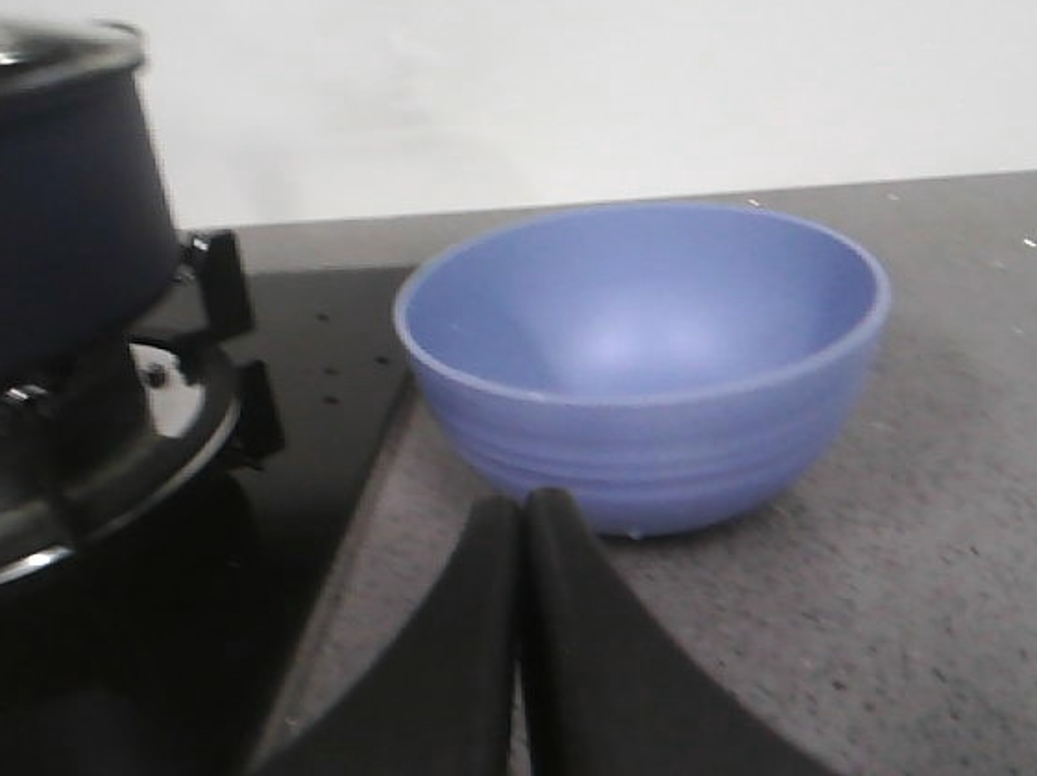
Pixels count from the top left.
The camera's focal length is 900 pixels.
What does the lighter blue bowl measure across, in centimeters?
11.9cm
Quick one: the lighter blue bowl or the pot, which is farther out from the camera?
the lighter blue bowl
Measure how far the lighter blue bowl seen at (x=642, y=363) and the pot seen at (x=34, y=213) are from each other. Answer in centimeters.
21.0cm
